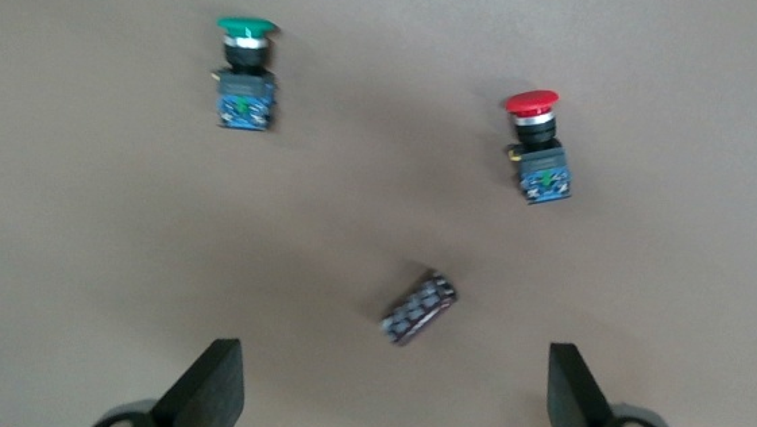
Question: Is the red button @ (532, 103) at a distance of less than 4 inches from the tips of the gripper fingers?
Answer: no

